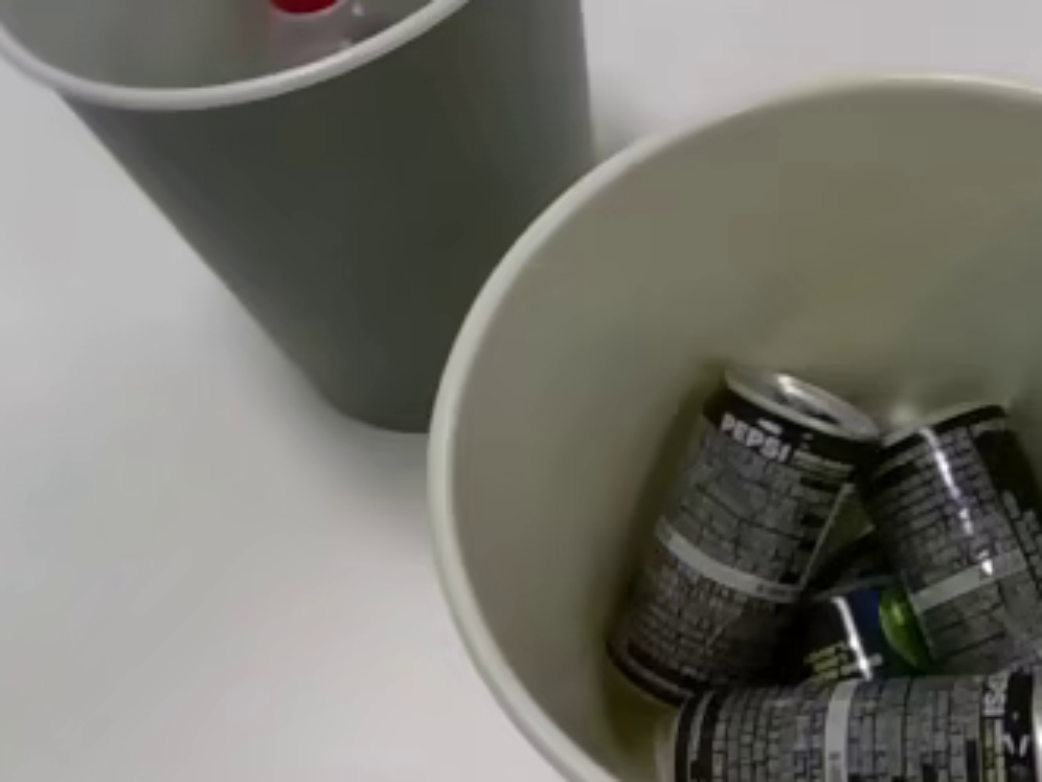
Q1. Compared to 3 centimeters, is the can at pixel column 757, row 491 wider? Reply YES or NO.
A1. YES

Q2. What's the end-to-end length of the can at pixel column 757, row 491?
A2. I'd guess 10.7 centimeters.

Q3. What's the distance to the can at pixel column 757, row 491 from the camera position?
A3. Around 36.9 centimeters.

